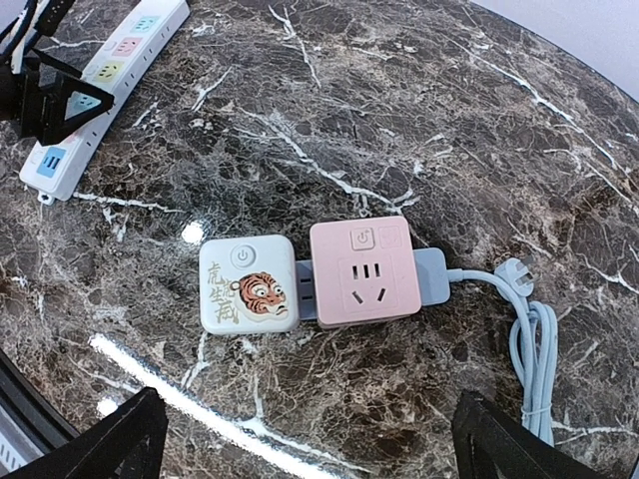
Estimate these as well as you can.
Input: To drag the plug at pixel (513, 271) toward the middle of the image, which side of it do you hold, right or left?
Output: Left
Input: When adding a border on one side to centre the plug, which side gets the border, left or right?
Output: Right
